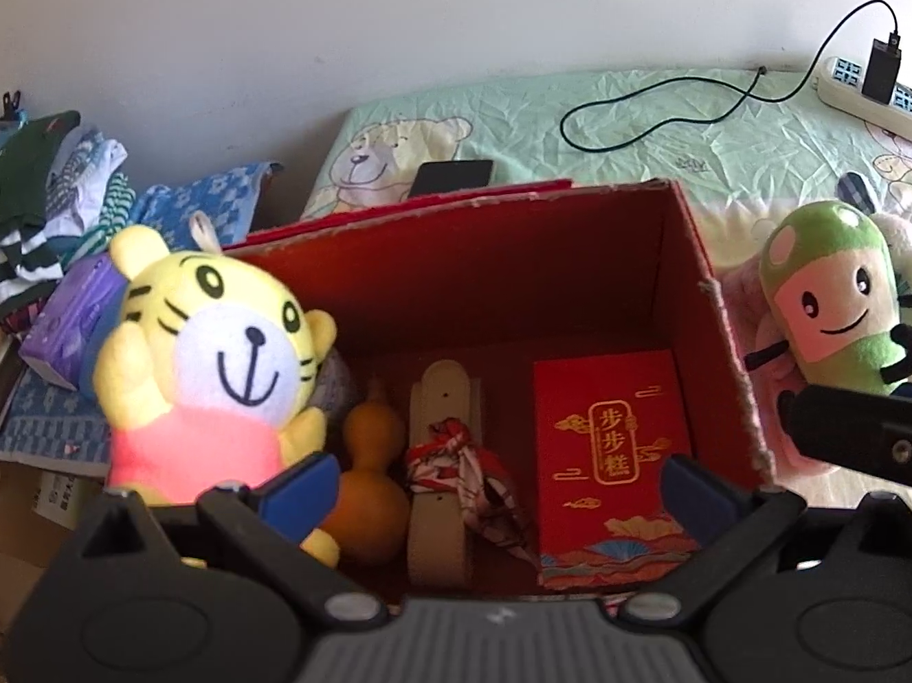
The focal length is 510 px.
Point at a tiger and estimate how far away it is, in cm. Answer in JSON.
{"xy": [215, 371], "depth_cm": 20.1}
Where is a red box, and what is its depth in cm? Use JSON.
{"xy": [717, 316], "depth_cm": 19.3}
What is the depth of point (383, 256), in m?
0.275
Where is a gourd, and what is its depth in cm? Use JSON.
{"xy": [370, 495], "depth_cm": 25.1}
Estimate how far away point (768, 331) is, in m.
0.279
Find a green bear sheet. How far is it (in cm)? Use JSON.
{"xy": [662, 152], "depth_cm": 45.7}
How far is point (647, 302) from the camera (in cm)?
31.3
